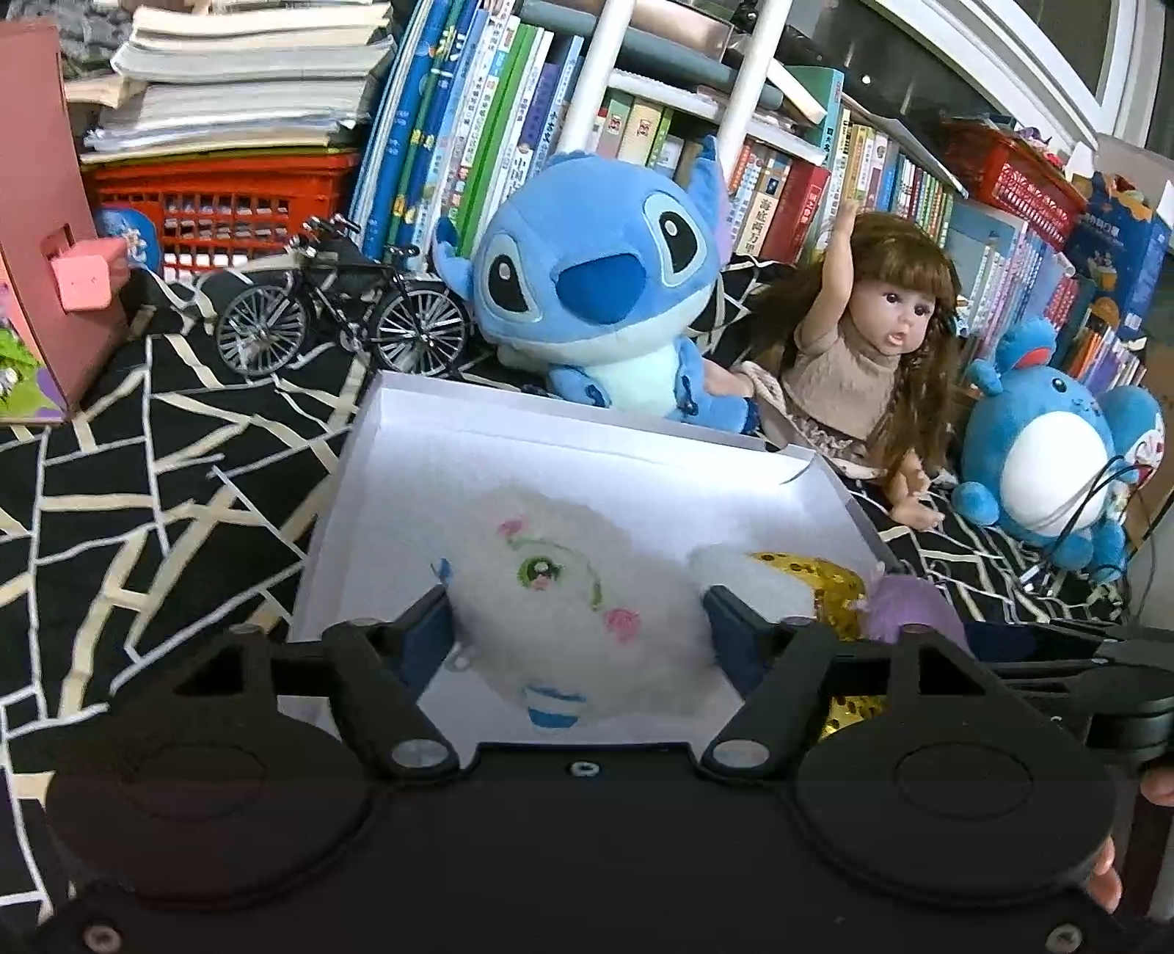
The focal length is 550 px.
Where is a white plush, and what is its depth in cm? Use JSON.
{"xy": [580, 627], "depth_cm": 12.7}
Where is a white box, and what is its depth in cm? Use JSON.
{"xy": [430, 445], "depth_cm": 29.5}
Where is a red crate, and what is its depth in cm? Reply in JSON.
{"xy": [218, 210], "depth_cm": 28.3}
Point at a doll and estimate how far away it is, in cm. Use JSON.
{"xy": [853, 369], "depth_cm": 39.2}
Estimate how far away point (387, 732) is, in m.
0.063
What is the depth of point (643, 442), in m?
0.334
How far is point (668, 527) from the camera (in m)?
0.300
